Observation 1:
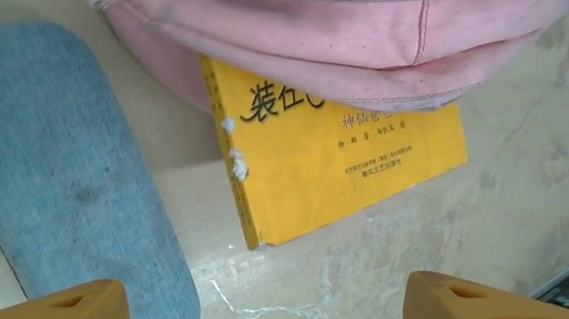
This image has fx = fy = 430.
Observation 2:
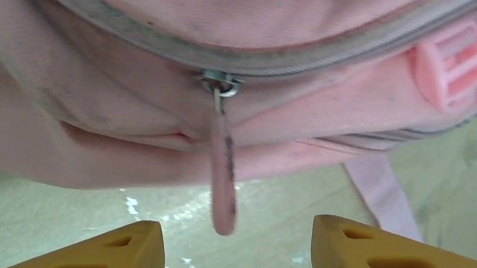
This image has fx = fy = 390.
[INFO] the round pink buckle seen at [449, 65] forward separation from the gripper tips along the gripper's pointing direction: 7.1 cm
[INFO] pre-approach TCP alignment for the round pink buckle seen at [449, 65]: 8.3 cm right / 1.5 cm up
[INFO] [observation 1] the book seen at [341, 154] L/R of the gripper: right
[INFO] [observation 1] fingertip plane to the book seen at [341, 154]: 10.3 cm
